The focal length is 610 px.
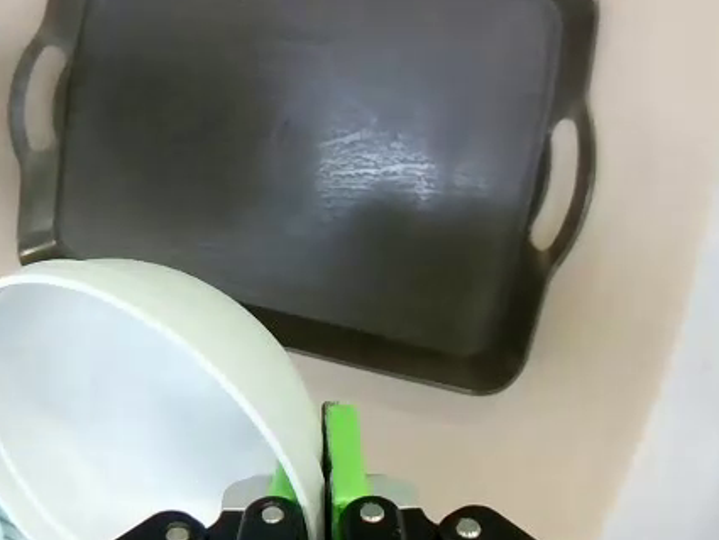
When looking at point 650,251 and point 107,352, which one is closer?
point 107,352

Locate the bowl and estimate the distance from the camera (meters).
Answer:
(120,383), 0.158 meters

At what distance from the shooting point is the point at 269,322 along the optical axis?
428 mm

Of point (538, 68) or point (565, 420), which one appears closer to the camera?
point (538, 68)

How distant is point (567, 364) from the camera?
413 mm

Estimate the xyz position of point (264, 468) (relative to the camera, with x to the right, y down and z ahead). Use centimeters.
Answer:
(-2.5, 5.4, 15.9)

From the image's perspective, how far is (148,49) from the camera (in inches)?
16.40

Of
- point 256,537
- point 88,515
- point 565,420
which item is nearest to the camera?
point 256,537

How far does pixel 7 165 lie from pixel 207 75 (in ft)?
0.661

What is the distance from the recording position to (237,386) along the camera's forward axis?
0.108 metres

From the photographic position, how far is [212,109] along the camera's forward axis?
416mm

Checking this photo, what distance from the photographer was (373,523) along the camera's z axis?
10.4 cm

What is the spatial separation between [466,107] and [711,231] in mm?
1124

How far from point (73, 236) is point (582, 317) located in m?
0.390

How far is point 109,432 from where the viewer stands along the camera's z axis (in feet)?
0.532

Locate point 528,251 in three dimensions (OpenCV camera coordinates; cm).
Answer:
(11.1, -1.2, 39.4)

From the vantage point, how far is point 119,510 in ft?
0.533

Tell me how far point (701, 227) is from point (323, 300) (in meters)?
0.272
